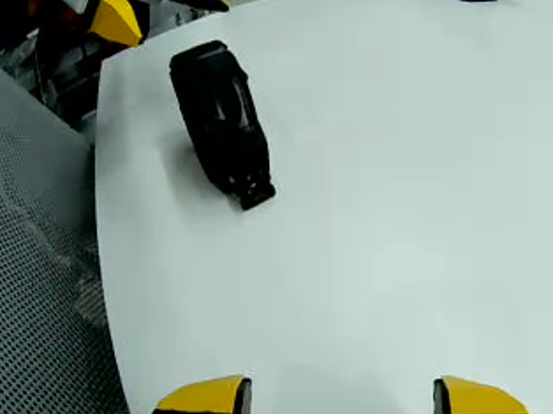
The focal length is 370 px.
Compute the norm of the vector from point (462,340) to the tape measure at (221,120). (in cm) A rough figure will do.
about 19 cm

What's the depth of point (166,162) in this frame? (in cm) A rough figure will do.
about 27 cm

Measure point (134,268) to point (254,319), straight line. (in cm) A rough figure will do.
about 9 cm

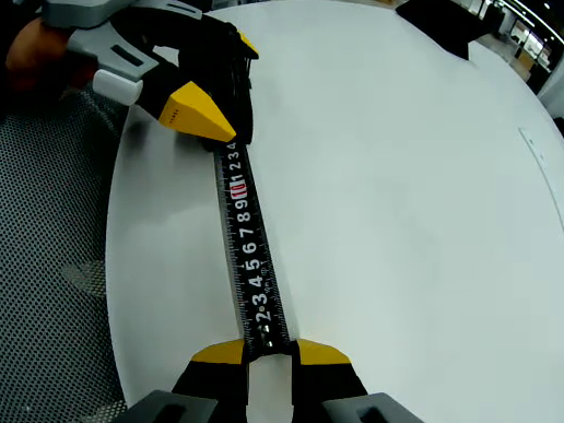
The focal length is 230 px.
Compute the norm of the vector from point (239,221) to the blade at (246,266). (in cm) A rough figure will do.
about 3 cm

What's the depth of point (284,337) in this frame? (in cm) A rough figure will do.
about 11 cm

Measure point (301,119) to the case at (216,58), straight line. (in cm) A rough figure will do.
about 8 cm

